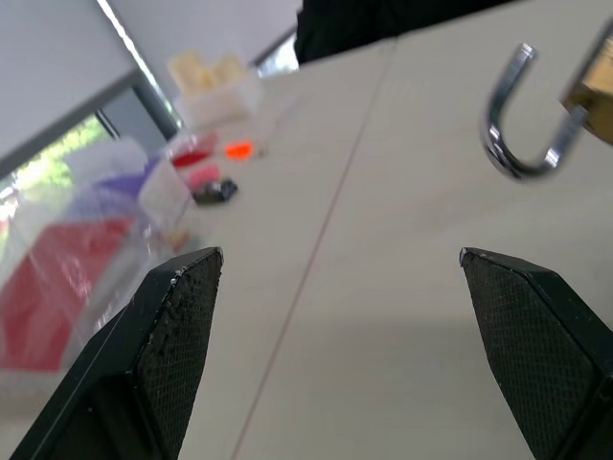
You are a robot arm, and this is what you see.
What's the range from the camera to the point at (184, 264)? approximately 7.9 centimetres
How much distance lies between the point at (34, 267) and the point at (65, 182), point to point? approximately 8.4 centimetres
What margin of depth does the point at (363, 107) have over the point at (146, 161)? approximately 9.8 centimetres
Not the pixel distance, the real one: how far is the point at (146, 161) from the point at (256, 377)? approximately 22.8 centimetres
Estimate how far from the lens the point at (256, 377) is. approximately 22.1 centimetres
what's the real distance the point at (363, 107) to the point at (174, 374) approximately 42.5 centimetres
